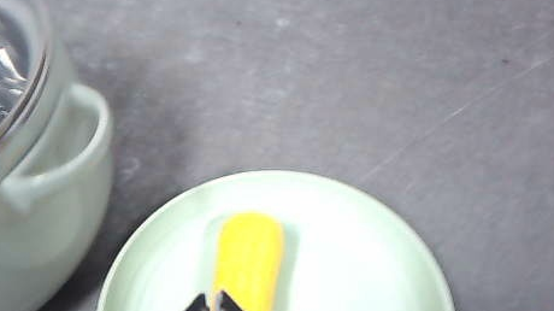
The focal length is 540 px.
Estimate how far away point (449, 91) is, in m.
0.423
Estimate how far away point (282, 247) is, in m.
0.333
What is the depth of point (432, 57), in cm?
44.7
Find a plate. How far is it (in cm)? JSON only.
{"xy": [360, 301], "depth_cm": 32.7}
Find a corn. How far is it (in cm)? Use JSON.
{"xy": [246, 264], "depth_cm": 31.2}
